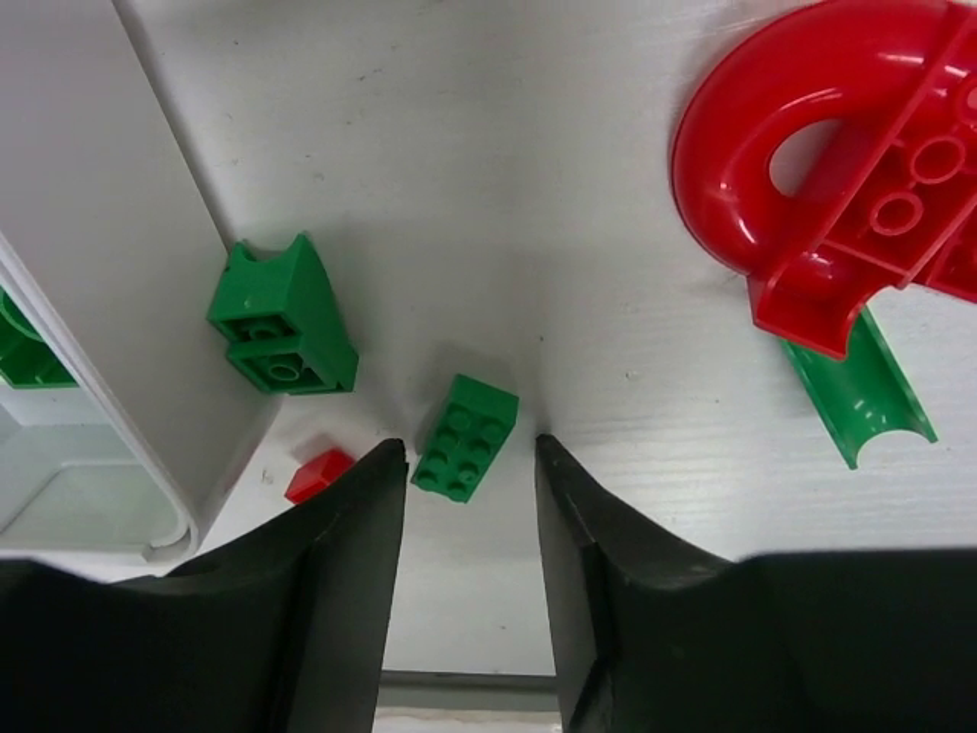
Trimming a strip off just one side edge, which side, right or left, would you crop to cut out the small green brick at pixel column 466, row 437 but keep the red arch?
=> left
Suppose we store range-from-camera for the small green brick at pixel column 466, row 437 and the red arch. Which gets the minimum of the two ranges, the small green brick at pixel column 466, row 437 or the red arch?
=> the red arch
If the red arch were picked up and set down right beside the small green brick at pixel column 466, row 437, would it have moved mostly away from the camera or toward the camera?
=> away from the camera
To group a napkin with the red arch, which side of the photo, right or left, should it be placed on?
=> right
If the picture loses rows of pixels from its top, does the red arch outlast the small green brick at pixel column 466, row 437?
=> no
